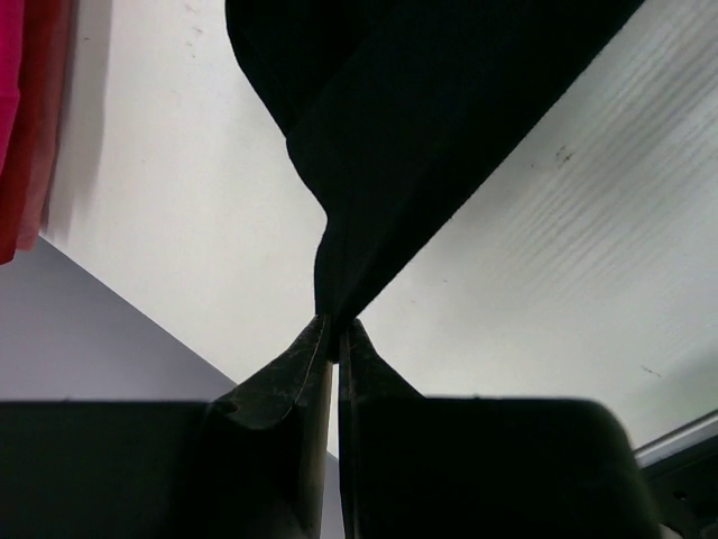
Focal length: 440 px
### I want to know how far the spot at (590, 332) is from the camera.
21.4 centimeters

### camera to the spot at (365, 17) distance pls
18.7 centimeters

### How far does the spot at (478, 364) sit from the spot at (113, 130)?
26.8 centimeters

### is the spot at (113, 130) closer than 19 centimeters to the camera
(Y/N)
N

